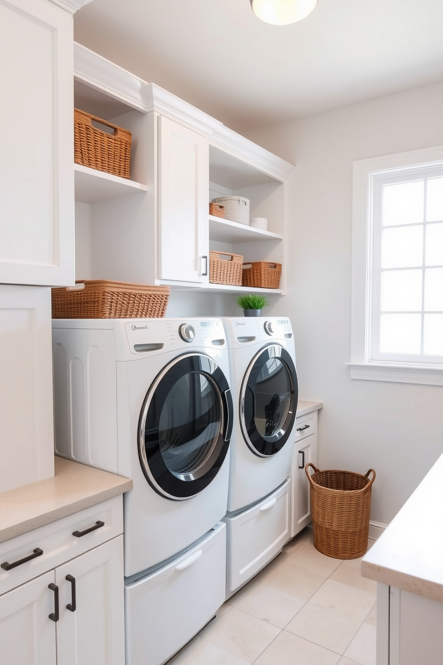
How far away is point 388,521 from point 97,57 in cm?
280

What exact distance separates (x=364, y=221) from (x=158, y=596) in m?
2.26

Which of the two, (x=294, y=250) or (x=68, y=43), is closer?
(x=68, y=43)

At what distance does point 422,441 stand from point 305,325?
38.8 inches

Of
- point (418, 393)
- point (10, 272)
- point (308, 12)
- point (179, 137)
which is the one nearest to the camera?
point (10, 272)

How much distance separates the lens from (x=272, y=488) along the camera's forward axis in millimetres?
2387

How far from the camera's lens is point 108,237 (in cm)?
224

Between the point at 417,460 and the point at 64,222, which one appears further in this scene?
the point at 417,460

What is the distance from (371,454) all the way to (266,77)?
2.22 m

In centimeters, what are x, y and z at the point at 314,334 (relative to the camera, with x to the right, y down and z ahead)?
(60, 1, 299)

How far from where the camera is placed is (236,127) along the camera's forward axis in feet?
10.3

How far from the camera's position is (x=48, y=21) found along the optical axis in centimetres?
144

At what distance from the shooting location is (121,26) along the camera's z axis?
1970mm

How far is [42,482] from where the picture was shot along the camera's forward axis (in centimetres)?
151

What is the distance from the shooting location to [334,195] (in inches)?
114

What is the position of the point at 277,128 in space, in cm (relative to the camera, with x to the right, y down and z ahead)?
(38, -137, 311)

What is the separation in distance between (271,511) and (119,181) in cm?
178

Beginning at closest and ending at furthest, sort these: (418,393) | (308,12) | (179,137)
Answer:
1. (308,12)
2. (179,137)
3. (418,393)

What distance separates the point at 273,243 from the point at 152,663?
2405mm

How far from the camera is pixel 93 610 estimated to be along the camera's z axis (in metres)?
1.42

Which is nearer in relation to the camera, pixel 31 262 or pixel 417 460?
pixel 31 262

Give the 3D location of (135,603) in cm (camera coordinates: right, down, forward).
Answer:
(-29, 92, 155)

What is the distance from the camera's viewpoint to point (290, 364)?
2.49 metres
